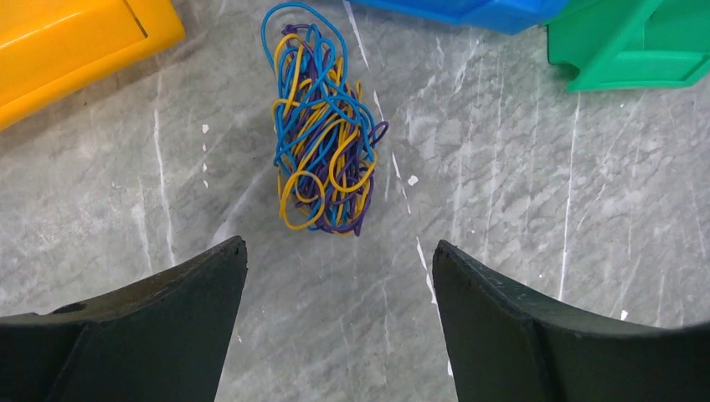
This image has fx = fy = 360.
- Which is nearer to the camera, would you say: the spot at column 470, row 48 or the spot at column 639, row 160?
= spot at column 470, row 48
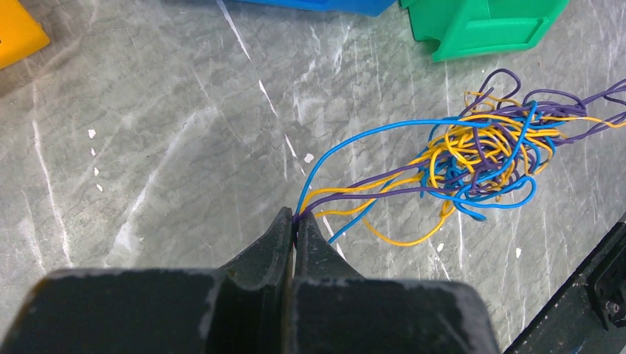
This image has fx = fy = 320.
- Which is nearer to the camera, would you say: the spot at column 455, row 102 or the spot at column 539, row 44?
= spot at column 455, row 102
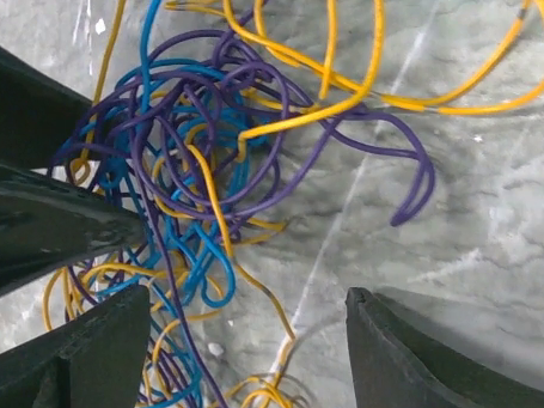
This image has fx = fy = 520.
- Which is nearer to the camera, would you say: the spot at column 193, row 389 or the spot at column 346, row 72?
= spot at column 346, row 72
